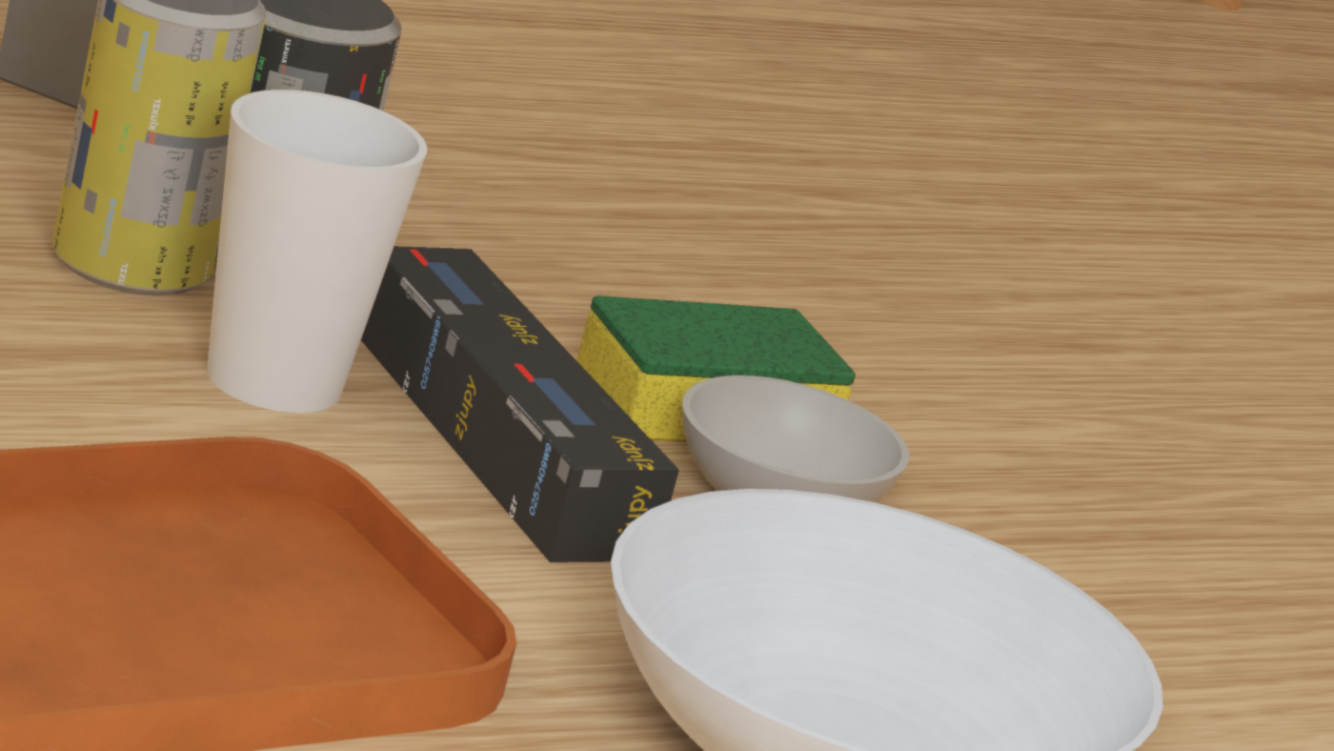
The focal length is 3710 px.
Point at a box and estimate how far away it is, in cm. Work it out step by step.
Pixel: (515, 404)
Edge pixels: (454, 449), (562, 347)
Apparent size = sqrt((562 - 454)^2 + (449 - 347)^2) = 149 px
True size ≈ 5.9 cm
Distance from the camera = focal length * true size / apparent size = 3710 * 5.9 / 149 = 146.9 cm
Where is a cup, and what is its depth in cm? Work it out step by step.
Pixel: (304, 242)
Edge pixels: (302, 412), (332, 95)
Apparent size = sqrt((332 - 302)^2 + (412 - 95)^2) = 318 px
True size ≈ 12.4 cm
Distance from the camera = focal length * true size / apparent size = 3710 * 12.4 / 318 = 144.7 cm
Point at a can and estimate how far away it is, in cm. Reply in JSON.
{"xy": [154, 141], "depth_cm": 146.7}
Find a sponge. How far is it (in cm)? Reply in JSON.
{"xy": [697, 350], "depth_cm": 149.2}
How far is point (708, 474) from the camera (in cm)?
143.6
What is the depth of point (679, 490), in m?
1.453
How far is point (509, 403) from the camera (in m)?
1.395
